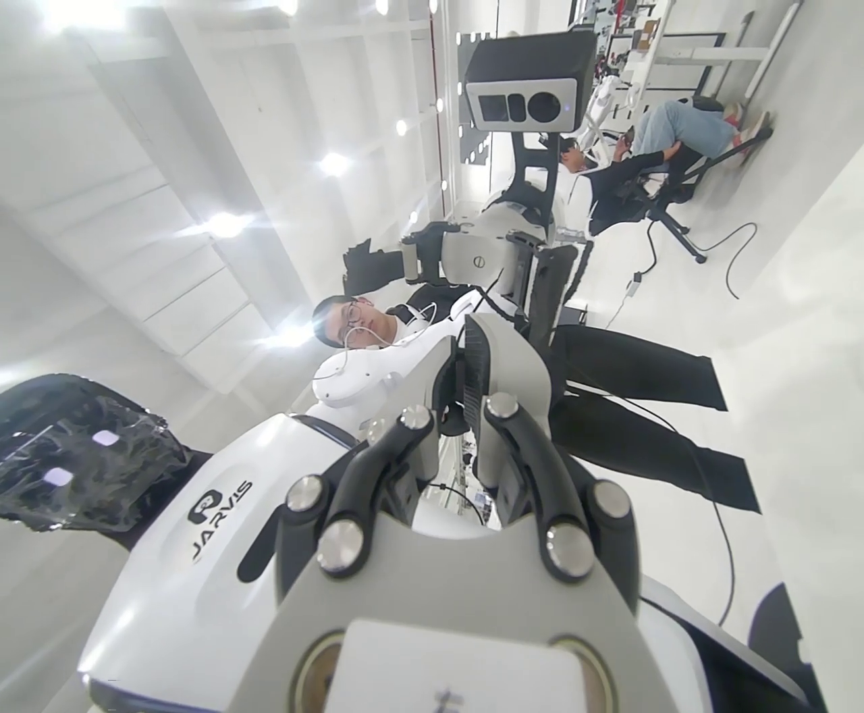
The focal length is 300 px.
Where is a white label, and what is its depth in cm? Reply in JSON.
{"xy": [391, 667], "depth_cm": 4.4}
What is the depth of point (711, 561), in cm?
122.6
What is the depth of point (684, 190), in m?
2.143
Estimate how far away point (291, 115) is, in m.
3.616
